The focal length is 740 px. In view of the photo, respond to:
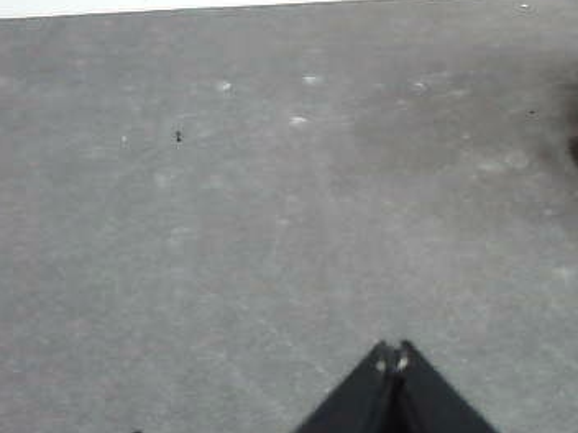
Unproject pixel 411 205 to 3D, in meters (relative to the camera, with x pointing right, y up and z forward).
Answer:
(0.066, 0.006, 0.398)

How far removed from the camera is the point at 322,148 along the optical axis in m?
0.463

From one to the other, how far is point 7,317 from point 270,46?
0.353m

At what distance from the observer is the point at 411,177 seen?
42.3 cm

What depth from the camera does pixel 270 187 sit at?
0.425m

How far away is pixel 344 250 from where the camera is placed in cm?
36.8

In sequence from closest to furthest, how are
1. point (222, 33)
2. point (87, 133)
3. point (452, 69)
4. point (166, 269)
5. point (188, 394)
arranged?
1. point (188, 394)
2. point (166, 269)
3. point (87, 133)
4. point (452, 69)
5. point (222, 33)

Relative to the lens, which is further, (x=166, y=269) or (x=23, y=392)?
(x=166, y=269)

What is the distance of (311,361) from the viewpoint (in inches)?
11.93

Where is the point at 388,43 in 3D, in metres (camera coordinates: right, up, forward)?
(0.083, 0.145, 0.619)

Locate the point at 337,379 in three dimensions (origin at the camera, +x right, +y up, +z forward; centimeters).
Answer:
(1.9, -6.4, 29.3)

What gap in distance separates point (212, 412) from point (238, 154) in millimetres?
208

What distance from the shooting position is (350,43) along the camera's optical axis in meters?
0.624

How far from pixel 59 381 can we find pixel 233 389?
68 millimetres

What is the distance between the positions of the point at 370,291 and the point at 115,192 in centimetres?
16.8

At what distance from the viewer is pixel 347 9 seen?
0.707 metres

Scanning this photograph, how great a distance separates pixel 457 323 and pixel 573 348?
0.162 ft

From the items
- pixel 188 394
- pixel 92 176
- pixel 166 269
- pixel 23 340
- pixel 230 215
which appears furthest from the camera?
pixel 92 176

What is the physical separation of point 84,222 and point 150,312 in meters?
0.090

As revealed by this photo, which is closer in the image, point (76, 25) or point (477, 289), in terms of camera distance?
point (477, 289)

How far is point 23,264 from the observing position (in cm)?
37.7

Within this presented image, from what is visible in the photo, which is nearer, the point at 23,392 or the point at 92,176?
the point at 23,392

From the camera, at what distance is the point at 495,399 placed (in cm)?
27.6
